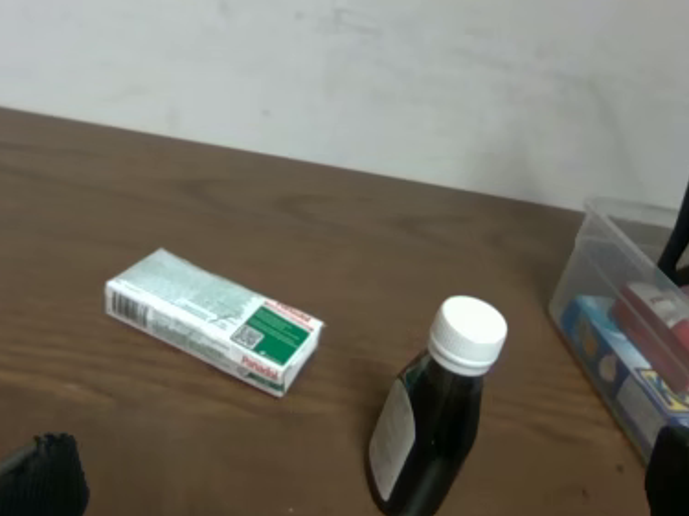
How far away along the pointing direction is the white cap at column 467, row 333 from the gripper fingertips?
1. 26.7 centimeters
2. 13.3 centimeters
2
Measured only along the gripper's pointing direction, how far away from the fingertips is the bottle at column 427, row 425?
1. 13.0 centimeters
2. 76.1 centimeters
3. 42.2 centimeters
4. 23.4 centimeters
1
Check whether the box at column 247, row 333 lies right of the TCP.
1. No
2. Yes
1
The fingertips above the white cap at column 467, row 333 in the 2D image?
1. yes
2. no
2
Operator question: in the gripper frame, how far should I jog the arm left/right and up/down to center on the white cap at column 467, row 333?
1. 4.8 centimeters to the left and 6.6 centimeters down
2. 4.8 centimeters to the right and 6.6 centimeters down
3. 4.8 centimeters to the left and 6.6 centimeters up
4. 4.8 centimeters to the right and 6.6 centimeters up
2
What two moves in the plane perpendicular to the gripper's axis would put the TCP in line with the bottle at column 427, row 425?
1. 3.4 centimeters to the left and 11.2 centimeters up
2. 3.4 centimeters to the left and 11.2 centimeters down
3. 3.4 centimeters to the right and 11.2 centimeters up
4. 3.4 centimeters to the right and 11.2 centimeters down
4
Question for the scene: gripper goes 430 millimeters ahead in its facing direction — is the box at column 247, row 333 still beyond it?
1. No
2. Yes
1
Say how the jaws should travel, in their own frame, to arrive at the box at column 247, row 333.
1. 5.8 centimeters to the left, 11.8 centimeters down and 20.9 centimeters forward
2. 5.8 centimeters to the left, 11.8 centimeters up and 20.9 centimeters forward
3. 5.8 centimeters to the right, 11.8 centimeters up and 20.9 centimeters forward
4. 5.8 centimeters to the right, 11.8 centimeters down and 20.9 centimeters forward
1
